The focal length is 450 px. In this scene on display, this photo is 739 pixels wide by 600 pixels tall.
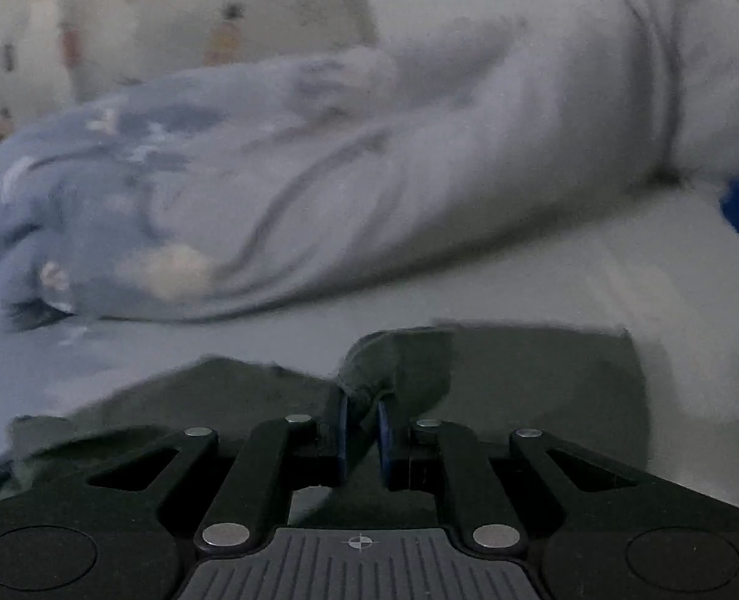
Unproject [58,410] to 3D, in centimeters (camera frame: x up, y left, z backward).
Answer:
(-12.5, 34.3, -41.7)

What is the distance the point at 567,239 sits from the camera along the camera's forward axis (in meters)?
0.518

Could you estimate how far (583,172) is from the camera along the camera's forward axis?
0.492 m

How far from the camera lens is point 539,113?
0.444m

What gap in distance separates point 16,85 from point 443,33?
117.3cm

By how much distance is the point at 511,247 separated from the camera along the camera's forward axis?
1.731 ft

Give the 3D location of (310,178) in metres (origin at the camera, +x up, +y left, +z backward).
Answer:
(0.135, 0.065, -0.499)

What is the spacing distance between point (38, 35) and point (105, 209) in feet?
2.945

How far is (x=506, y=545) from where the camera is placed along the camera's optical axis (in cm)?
5.4

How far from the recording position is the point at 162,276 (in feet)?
1.606

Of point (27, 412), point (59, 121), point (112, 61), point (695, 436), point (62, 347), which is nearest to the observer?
point (695, 436)

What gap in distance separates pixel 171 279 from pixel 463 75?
51.3 centimetres

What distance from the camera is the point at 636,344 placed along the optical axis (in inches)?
13.59

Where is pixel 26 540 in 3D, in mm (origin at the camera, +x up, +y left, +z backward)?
(-34, 47, -44)

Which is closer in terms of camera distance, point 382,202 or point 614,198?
point 382,202

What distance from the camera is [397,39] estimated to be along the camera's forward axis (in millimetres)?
658

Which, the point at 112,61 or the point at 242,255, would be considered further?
the point at 112,61

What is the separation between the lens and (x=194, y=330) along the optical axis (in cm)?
51.1

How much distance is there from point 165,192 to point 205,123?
18.4 centimetres

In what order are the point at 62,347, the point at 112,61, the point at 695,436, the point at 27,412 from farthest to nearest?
1. the point at 112,61
2. the point at 62,347
3. the point at 27,412
4. the point at 695,436

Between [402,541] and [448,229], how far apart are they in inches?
17.25

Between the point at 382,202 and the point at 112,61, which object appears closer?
the point at 382,202

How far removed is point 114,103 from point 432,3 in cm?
69.2
